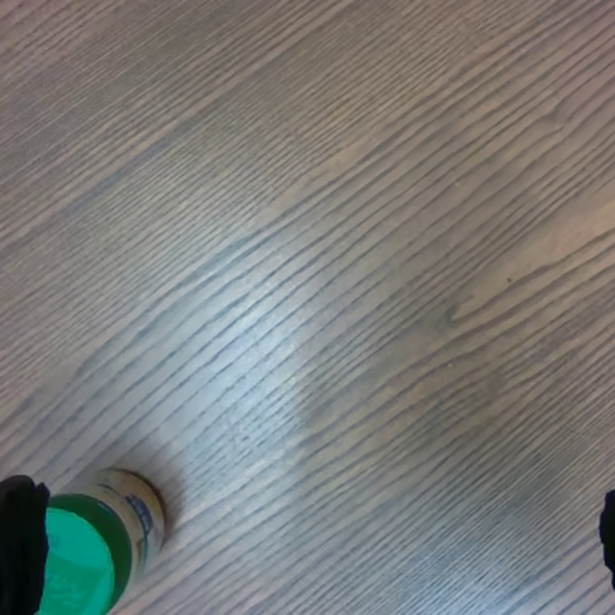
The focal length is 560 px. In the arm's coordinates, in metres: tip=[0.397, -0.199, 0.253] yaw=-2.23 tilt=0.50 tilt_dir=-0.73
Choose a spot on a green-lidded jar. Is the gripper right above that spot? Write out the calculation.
Green-lidded jar: at (106, 518)
Going straight down, the gripper lands at: (324, 389)
Gap right in the picture: about -0.109 m
Gap up in the picture: about -0.058 m
Picture right, in the arm's axes = (cos(yaw), sin(yaw)) = (cos(-2.23), sin(-2.23)) = (-0.612, -0.790)
Picture up, in the arm's axes = (-sin(yaw), cos(yaw)) = (0.790, -0.612)
Move = gap right * picture right + gap up * picture up = -0.109 * (-0.612, -0.790) + (-0.058) * (0.790, -0.612) = (0.021, 0.122) m
New position = tip + move = (0.397, -0.199) + (0.021, 0.122) = (0.418, -0.077) m
Length of the move = sqrt(0.021^2 + 0.122^2) = 0.124 m
Lined up (within 0.02 m)? 0.124 >= 0.02, so no
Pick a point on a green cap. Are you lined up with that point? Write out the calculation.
Green cap: at (79, 573)
Going straight down, the gripper lands at: (324, 389)
Gap right in the picture: about -0.118 m
Gap up in the picture: about -0.081 m
Picture right, in the arm's axes = (cos(yaw), sin(yaw)) = (cos(-2.23), sin(-2.23)) = (-0.612, -0.790)
Picture up, in the arm's axes = (-sin(yaw), cos(yaw)) = (0.790, -0.612)
Move = gap right * picture right + gap up * picture up = -0.118 * (-0.612, -0.790) + (-0.081) * (0.790, -0.612) = (0.008, 0.143) m
New position = tip + move = (0.397, -0.199) + (0.008, 0.143) = (0.405, -0.056) m
Length of the move = sqrt(0.008^2 + 0.143^2) = 0.143 m
Lined up (within 0.02 m)? 0.143 >= 0.02, so no
